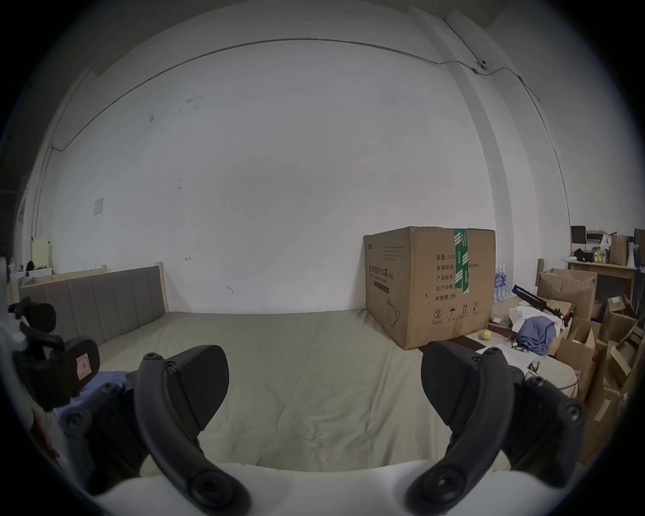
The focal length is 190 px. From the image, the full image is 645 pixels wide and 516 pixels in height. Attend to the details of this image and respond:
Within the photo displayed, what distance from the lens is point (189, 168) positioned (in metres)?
1.136

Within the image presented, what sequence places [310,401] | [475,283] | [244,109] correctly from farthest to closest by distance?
[244,109], [475,283], [310,401]

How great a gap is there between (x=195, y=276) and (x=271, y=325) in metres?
0.706

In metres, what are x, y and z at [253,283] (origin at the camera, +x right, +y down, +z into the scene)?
(-0.458, 0.168, 1.223)

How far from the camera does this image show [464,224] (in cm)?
133.6

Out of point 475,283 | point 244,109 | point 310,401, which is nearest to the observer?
point 310,401

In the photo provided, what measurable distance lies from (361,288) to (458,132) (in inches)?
70.37

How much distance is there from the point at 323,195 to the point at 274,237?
0.427 m

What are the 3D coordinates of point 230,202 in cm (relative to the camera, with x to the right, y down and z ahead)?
(-63.0, -38.6, 118.5)

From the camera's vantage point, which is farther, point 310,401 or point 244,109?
point 244,109

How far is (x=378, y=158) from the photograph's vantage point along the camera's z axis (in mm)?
1248

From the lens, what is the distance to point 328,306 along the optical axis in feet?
4.167

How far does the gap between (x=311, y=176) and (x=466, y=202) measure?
1347 mm

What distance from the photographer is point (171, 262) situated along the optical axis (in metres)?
1.158

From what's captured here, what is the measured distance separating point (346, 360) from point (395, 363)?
0.593 feet

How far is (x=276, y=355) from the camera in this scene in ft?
2.256

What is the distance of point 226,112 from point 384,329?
6.302 ft

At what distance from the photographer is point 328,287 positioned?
1266 mm

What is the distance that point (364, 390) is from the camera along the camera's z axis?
0.466 metres

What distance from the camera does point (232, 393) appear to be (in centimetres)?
43.6

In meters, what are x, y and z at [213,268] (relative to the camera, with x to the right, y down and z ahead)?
(-0.756, 0.074, 1.194)

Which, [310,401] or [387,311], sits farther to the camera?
[387,311]
